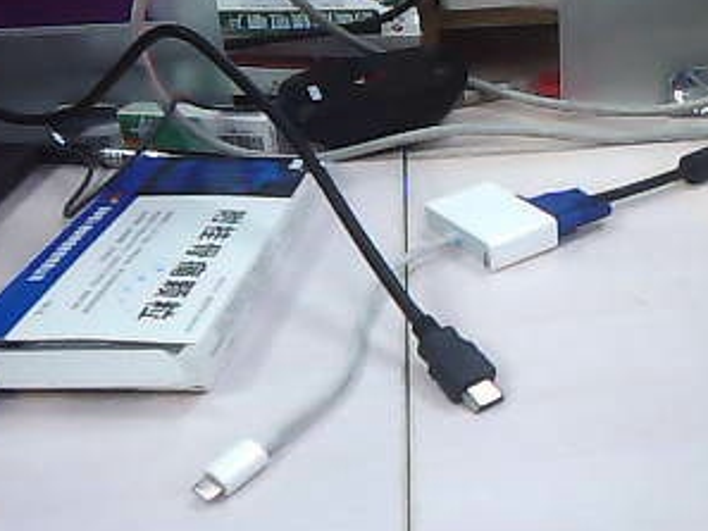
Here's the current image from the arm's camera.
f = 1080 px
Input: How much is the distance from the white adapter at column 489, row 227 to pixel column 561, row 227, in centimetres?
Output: I get 3.5 centimetres.
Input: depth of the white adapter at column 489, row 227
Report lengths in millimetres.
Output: The white adapter at column 489, row 227 sits about 502 millimetres away.
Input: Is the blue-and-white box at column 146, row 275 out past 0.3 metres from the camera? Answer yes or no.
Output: yes
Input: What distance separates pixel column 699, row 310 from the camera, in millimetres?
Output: It's roughly 443 millimetres from the lens.
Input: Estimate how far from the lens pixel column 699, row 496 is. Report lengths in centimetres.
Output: The depth is 34.3 centimetres.
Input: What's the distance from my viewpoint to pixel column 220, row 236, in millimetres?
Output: 505 millimetres from the camera.
